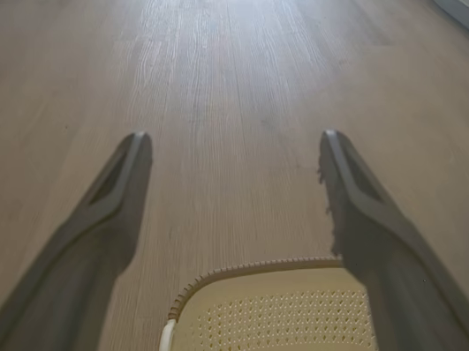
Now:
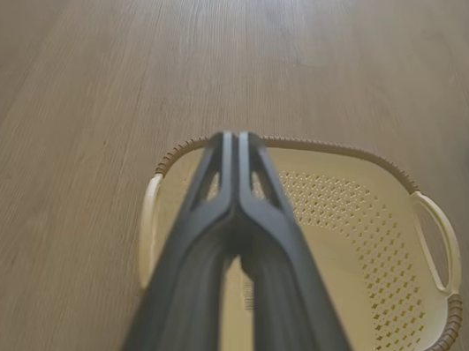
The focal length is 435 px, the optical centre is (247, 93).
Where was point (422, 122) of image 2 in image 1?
[431, 208]
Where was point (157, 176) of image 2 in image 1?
[170, 323]
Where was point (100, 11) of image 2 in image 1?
[103, 145]
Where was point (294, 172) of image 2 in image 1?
[307, 291]
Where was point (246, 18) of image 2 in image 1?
[243, 129]
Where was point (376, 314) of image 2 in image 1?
out of view
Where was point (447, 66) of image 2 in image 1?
[445, 146]
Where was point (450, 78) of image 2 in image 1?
[450, 158]
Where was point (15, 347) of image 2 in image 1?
out of view
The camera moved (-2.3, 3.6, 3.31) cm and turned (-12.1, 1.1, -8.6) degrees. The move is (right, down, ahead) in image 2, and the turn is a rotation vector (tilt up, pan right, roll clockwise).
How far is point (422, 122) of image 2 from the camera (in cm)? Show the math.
Match in image 1: (431, 208)
Lens distortion: small
Without the rotation = (431, 208) rotated by (12.1, -1.1, 8.6) degrees = (403, 138)
Parallax in x = 403 - 422 = -19 px
Pixels from centre = 403 - 247 = 156 px
Depth = (focal length × move right - pixels from centre × move ahead) / parallax = (435 × (-2.3) - 156 × 3.31) / (-19) = (-1000.5 - 516.36) / (-19) = -1516.86 / (-19) = 79.8 cm
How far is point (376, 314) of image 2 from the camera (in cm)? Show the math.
Match in image 1: out of view, so can't triangulate
Depth by eye ≈ 50.4 cm
